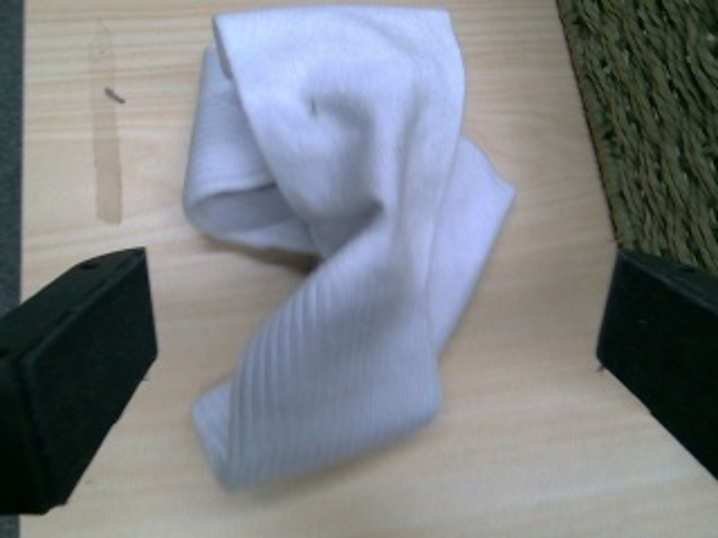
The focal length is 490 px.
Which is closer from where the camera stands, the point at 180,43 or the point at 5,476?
the point at 5,476

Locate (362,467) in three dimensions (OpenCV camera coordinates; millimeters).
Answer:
(1, 71, 173)

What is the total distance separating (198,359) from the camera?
175mm

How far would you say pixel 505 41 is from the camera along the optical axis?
8.62 inches

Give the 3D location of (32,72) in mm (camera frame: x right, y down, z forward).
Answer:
(-133, -80, 192)

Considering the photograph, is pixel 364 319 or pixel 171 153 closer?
pixel 364 319

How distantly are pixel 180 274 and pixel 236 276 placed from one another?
0.069 ft

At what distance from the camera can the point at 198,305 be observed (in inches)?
7.06

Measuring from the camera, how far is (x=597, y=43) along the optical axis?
0.201 metres

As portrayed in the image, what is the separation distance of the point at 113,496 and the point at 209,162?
4.69 inches

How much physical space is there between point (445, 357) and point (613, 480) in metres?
0.076

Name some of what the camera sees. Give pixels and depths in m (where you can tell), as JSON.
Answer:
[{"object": "tabletop", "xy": [541, 447], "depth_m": 0.181}, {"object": "white sock", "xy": [344, 240]}]

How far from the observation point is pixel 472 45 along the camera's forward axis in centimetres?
21.6

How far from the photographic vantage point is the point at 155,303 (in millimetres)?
178

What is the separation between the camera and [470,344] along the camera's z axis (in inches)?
7.37

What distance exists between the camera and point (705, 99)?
0.155 m

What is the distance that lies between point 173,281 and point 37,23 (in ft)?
0.414

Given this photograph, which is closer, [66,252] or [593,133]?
[66,252]
